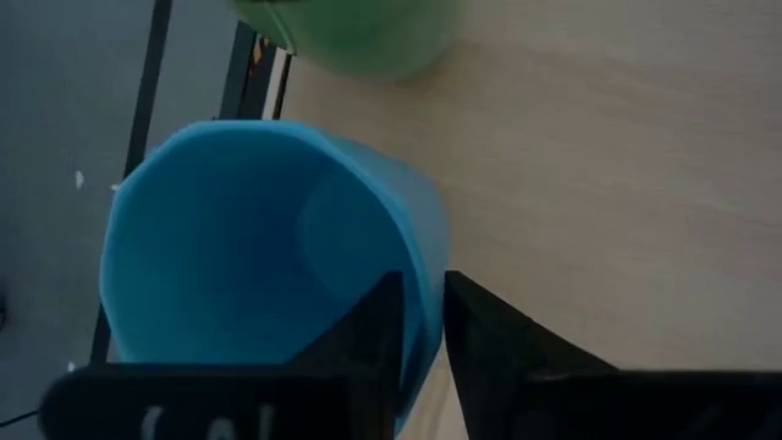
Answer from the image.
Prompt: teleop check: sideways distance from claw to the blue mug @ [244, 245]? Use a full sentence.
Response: The left/right displacement of the blue mug @ [244, 245] relative to the tool tip is 6.3 centimeters left.

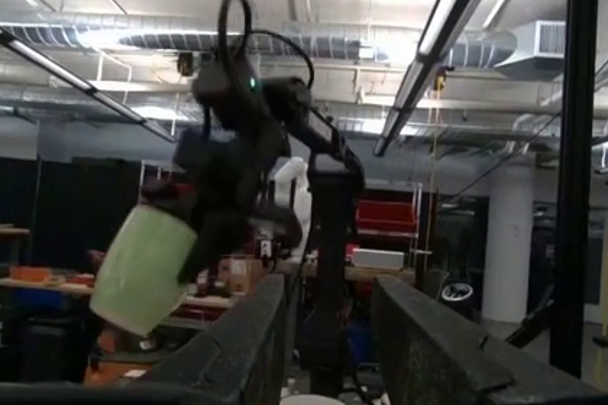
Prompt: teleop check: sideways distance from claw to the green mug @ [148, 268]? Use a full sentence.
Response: The left/right displacement of the green mug @ [148, 268] relative to the tool tip is 15.1 centimeters left.

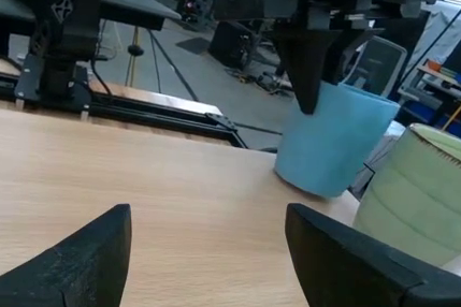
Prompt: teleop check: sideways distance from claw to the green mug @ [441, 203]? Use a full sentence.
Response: The left/right displacement of the green mug @ [441, 203] relative to the tool tip is 15.7 centimeters right.

